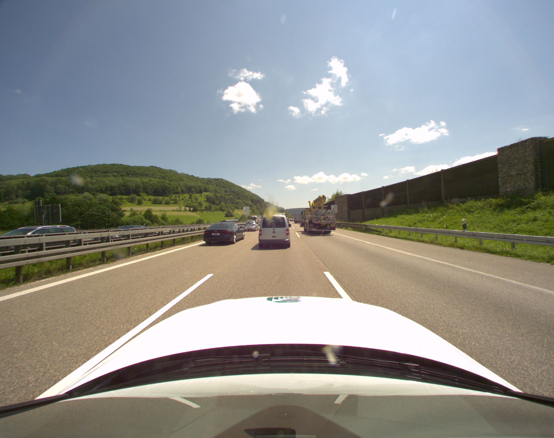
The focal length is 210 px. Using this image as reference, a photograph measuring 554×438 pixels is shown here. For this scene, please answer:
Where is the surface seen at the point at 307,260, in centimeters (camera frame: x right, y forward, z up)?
(97, 758, -155)

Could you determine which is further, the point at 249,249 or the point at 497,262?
the point at 249,249

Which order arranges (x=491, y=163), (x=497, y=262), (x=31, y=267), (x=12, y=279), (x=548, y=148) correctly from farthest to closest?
(x=491, y=163), (x=548, y=148), (x=497, y=262), (x=31, y=267), (x=12, y=279)

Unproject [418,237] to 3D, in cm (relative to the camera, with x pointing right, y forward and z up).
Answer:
(910, 1374, -128)

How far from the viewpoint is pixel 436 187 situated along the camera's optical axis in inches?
802

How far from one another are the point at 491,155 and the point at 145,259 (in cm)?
2268

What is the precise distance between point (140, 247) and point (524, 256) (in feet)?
53.4

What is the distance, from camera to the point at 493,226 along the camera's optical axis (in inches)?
472

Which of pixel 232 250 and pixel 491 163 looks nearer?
pixel 232 250

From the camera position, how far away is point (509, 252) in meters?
7.89

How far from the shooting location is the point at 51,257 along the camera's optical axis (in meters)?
6.21

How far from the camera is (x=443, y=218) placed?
1670 cm

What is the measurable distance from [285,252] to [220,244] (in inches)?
206

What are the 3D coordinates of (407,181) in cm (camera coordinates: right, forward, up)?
(1509, 2467, 426)

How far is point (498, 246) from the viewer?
8.78m

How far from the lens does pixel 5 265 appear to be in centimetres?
516

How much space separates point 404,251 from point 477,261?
8.52ft

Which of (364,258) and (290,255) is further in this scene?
(290,255)

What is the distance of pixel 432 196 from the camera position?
20941 millimetres

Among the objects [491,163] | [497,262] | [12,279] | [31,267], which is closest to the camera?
[12,279]

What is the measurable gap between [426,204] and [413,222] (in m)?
2.50

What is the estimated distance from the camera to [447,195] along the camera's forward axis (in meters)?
19.1

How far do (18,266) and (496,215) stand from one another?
21493mm
